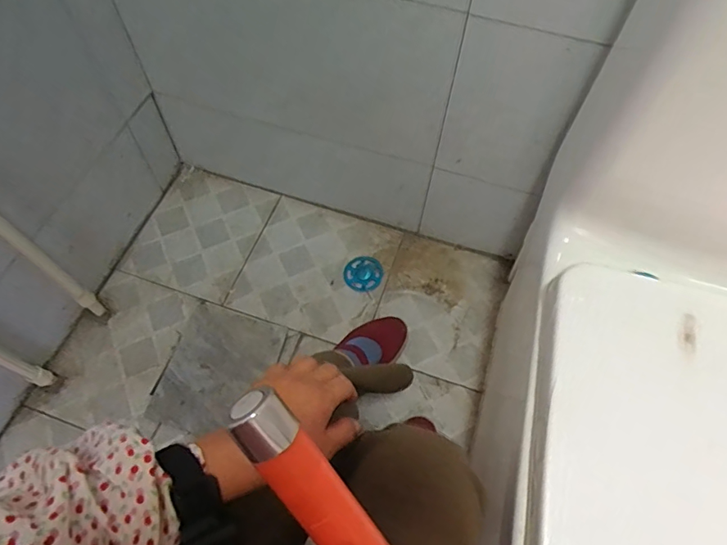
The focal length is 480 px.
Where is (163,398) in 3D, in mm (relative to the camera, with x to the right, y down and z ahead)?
(-371, 235, 887)

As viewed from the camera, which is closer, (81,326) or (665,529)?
(665,529)

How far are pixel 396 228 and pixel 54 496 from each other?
859mm

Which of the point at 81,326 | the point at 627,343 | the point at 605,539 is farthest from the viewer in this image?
the point at 81,326

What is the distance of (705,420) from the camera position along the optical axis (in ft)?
1.509

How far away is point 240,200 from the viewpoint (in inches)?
41.54

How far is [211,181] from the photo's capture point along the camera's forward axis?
41.19 inches

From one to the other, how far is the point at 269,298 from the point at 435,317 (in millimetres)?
338

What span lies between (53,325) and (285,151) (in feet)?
1.854

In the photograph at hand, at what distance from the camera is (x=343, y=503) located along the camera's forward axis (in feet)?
0.825

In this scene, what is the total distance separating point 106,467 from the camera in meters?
0.324

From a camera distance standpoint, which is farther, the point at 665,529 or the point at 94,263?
the point at 94,263

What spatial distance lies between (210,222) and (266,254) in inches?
5.45

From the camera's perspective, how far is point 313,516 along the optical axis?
24.2cm

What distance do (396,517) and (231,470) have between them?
0.452ft

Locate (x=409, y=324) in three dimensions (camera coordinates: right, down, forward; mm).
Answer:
(93, 104, 959)

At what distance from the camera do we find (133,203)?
3.155 ft

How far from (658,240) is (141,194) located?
908 millimetres

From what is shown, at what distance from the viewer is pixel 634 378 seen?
1.558ft

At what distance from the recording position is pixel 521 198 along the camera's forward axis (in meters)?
0.872

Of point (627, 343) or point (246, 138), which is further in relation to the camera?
point (246, 138)

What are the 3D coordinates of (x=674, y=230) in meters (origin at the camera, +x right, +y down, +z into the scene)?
(0.397, -0.054, 0.611)

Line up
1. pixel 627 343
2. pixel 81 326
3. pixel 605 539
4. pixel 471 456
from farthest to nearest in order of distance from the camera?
1. pixel 81 326
2. pixel 471 456
3. pixel 627 343
4. pixel 605 539
